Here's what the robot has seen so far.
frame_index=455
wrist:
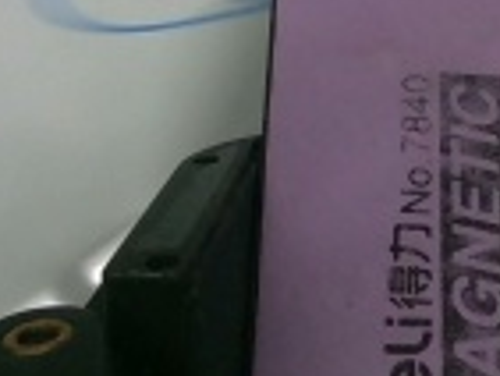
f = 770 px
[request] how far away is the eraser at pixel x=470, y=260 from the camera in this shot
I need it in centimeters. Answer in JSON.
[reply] {"result_cm": 7.9}
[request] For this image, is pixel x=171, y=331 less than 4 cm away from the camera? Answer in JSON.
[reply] {"result": false}
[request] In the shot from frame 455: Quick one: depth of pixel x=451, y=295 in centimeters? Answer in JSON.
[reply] {"result_cm": 7.8}
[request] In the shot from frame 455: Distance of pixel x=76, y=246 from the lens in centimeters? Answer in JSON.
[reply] {"result_cm": 12.6}
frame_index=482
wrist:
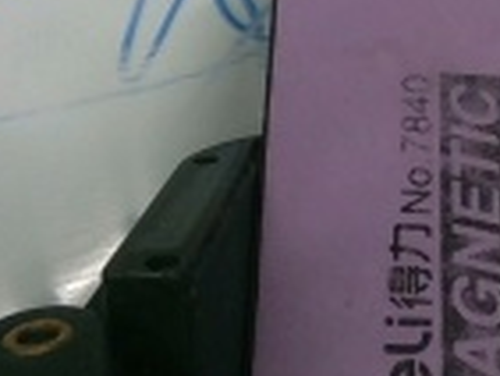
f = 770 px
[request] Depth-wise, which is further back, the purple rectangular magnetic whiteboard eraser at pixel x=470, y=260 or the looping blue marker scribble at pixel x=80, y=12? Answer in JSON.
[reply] {"result": "looping blue marker scribble"}
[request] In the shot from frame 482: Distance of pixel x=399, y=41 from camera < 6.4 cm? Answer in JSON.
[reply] {"result": false}
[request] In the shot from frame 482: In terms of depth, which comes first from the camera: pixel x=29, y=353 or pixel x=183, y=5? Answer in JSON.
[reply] {"result": "pixel x=29, y=353"}
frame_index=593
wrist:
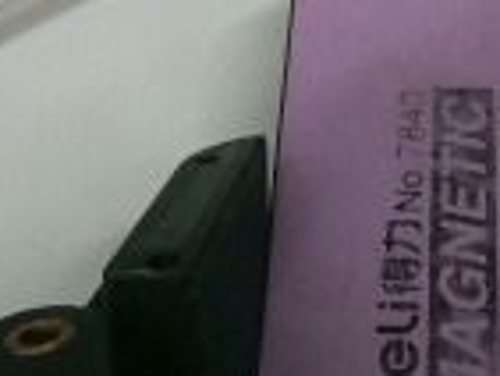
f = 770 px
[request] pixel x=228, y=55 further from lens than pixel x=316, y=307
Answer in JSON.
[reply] {"result": true}
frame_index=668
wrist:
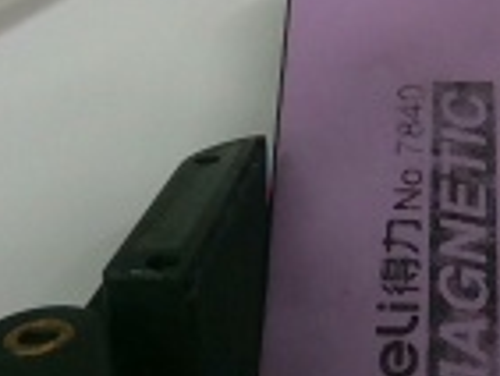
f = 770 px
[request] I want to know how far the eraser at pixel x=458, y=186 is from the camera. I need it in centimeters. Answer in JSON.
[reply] {"result_cm": 8.8}
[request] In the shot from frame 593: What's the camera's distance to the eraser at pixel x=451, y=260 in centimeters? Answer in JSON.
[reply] {"result_cm": 8.6}
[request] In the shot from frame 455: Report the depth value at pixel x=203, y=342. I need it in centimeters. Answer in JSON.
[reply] {"result_cm": 7.1}
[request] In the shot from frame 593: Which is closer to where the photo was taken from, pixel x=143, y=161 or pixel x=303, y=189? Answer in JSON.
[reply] {"result": "pixel x=303, y=189"}
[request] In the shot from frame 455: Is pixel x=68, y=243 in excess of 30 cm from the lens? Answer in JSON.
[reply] {"result": false}
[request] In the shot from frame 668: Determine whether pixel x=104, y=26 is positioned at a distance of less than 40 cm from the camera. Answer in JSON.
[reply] {"result": true}
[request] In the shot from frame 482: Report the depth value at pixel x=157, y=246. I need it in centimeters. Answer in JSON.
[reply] {"result_cm": 7.3}
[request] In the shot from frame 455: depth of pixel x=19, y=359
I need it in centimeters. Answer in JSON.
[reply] {"result_cm": 6.6}
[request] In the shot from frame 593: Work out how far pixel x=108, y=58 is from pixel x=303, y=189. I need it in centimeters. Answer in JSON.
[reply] {"result_cm": 7.3}
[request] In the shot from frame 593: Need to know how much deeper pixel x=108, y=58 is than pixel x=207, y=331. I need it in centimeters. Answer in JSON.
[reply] {"result_cm": 8.1}
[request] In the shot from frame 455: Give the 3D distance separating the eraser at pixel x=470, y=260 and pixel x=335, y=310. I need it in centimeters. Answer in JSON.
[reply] {"result_cm": 1.5}
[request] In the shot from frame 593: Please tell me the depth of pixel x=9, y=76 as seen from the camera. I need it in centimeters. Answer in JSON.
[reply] {"result_cm": 15.7}
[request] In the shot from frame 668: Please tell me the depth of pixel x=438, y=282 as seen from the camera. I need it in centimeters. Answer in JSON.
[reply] {"result_cm": 8.5}
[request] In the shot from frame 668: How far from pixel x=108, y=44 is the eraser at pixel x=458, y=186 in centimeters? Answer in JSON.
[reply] {"result_cm": 8.7}
